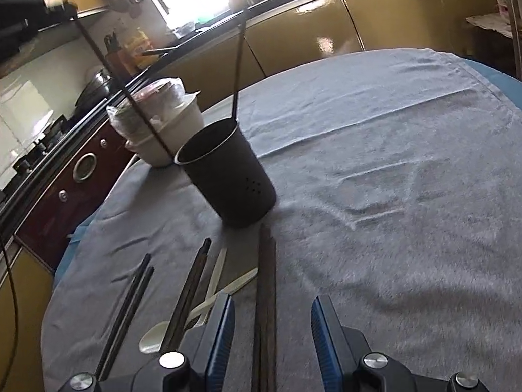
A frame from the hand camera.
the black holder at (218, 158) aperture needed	7 centimetres
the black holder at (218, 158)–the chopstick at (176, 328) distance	17 centimetres
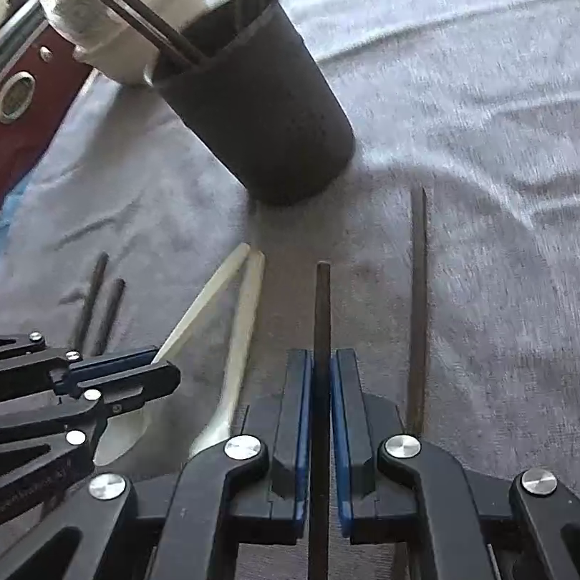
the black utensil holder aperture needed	7 centimetres
